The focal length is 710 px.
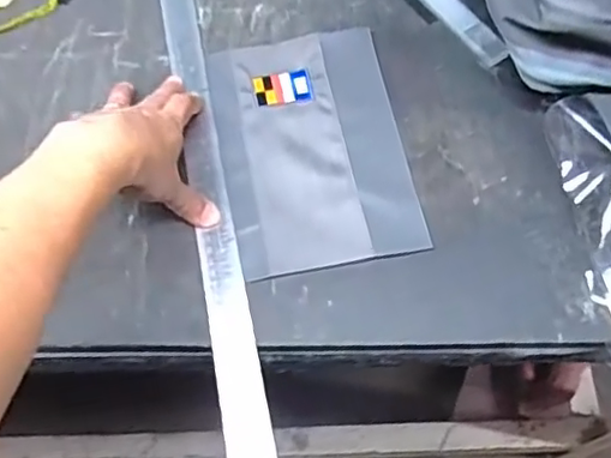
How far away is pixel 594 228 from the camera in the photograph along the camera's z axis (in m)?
0.57

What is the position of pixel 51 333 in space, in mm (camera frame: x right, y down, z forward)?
(-185, 77, 529)

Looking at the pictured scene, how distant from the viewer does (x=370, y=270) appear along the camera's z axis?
549 mm

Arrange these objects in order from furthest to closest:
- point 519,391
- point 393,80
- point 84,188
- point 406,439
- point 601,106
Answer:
point 519,391 → point 406,439 → point 393,80 → point 601,106 → point 84,188

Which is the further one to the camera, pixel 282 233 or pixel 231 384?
pixel 282 233

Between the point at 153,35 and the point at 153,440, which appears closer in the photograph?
the point at 153,35

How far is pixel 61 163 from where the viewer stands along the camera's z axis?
40.2cm

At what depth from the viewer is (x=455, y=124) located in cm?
61.3

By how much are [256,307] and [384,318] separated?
0.320 feet

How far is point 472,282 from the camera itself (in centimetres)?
54.7

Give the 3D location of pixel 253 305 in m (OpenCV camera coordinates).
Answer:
(-0.039, 0.057, 0.539)

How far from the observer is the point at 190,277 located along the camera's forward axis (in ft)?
1.80

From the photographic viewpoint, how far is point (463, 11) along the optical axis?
65.8cm

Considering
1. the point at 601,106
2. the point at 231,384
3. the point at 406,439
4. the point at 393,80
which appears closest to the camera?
the point at 231,384

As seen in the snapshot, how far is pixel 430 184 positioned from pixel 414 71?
116mm

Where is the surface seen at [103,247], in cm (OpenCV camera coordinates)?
(-15.8, 1.5, 56.6)

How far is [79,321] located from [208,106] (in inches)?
8.36

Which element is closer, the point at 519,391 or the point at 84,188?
the point at 84,188

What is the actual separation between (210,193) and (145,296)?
9.9 cm

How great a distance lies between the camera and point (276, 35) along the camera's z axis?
656 mm

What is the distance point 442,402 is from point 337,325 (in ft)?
2.69

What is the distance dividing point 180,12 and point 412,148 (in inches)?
9.96

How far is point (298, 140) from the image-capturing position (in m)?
0.61
